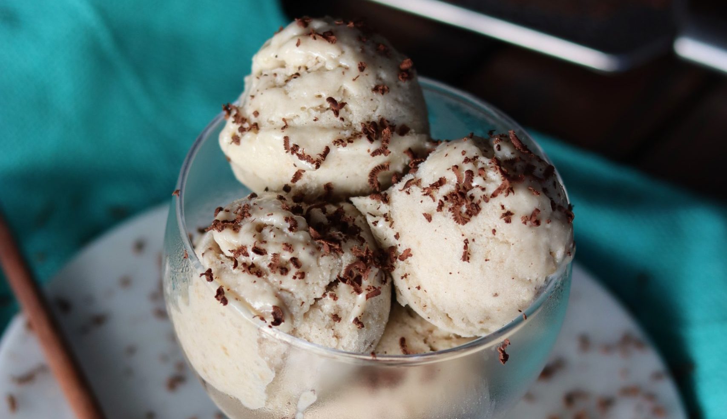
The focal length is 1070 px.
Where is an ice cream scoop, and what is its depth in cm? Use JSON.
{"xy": [474, 233], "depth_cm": 22.4}
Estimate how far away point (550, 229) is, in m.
0.22
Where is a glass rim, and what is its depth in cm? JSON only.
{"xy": [385, 358], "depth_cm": 21.0}
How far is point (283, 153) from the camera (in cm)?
23.8
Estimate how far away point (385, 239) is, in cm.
23.6
